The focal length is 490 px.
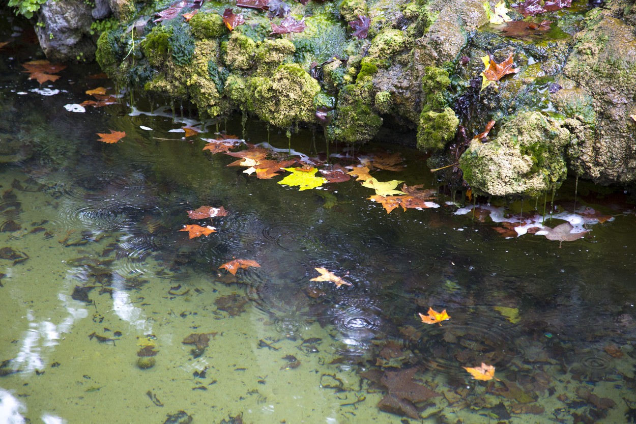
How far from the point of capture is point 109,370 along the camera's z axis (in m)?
2.60

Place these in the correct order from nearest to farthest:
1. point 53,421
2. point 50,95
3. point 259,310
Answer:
point 53,421 → point 259,310 → point 50,95

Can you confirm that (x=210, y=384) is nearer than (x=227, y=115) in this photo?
Yes

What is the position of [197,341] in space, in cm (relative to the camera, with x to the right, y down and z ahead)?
(-69, 74, 279)

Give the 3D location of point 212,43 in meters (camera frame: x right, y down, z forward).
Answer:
(-1.04, -1.66, 4.80)

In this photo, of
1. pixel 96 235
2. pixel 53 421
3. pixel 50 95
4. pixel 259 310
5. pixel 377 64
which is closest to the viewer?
pixel 53 421

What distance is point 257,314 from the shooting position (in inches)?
117

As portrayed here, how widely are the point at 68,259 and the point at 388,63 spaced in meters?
2.99

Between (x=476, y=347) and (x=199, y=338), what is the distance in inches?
62.5

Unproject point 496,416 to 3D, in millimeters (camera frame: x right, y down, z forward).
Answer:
(885, 1009, 2412)

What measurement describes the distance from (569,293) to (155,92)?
14.0 feet

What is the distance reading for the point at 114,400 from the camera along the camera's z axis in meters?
2.45

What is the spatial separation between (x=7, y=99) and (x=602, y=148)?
6.20 meters

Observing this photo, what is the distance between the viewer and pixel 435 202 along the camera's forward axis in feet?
13.6

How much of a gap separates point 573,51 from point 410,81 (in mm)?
1239

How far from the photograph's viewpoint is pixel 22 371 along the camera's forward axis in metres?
2.56

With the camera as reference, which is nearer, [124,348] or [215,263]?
[124,348]

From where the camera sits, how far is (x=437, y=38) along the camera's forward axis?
12.8ft

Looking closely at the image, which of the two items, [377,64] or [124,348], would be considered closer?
[124,348]

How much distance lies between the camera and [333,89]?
4.46m

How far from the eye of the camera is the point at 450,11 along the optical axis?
158 inches

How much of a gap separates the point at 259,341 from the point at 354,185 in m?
2.00

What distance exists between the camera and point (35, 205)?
388 centimetres
